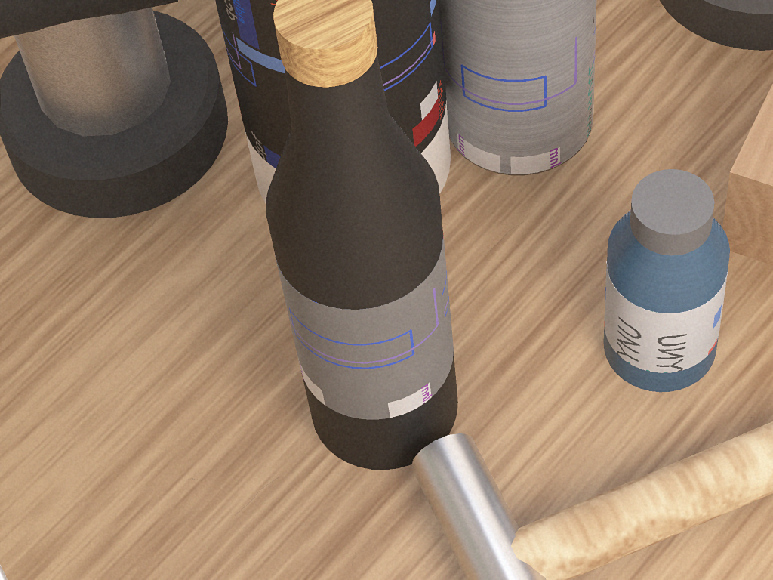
Operator: In this photo, does point (501, 519) lie less than 100 centimeters from the point the shot was taken from? (yes/no)
Robot: Yes
Operator: What's the camera's distance to the bottle at (358, 245), in centimeters?
Robot: ~58.4 centimeters
Operator: Tell me how far into the scene point (554, 436) sits, measured from the camera. [centimeters]
Robot: ~70.6 centimeters
Operator: What distance is point (723, 281) from the camera at, in centimeters?
Robot: ~66.9 centimeters
